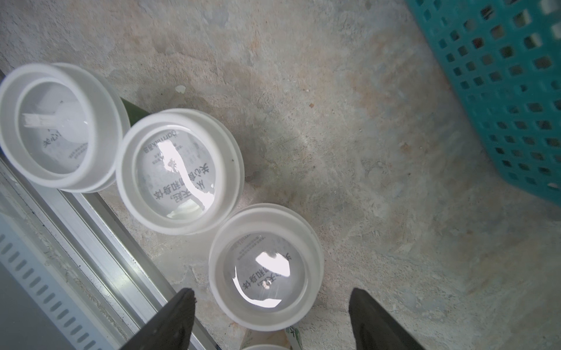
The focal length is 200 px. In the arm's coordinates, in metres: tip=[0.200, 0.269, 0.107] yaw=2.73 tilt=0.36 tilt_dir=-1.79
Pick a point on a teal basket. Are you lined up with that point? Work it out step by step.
Teal basket: pixel (493, 40)
Going straight down, the gripper lands at: (276, 267)
Offset right in the picture ≈ 0.116 m
Offset up in the picture ≈ 0.122 m
Picture right, in the arm's axes = (cos(yaw), sin(yaw)) = (cos(2.73), sin(2.73)) = (-0.916, 0.400)
Picture up, in the arm's axes = (-sin(yaw), cos(yaw)) = (-0.400, -0.916)
Move = offset right * picture right + offset up * picture up = 0.116 * (-0.916, 0.400) + 0.122 * (-0.400, -0.916) = (-0.155, -0.065) m
Goal = tip + move = (0.200, 0.269) + (-0.155, -0.065) = (0.045, 0.204) m
Length of the move = sqrt((-0.155)^2 + (-0.065)^2) = 0.168 m
Lined up (within 0.02 m)? 0.168 >= 0.02, so no
